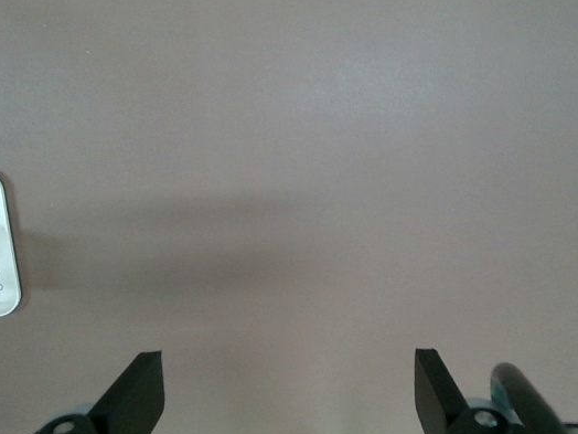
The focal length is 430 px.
nearest pick (point (453, 415), point (136, 182)): point (453, 415)
point (453, 141) to point (20, 102) straight line (inches): 24.5
point (327, 52) distance from point (453, 415) (inches): 21.9
estimated depth of point (327, 52) (inches): 23.3
measured depth of point (541, 137) (inches): 23.8
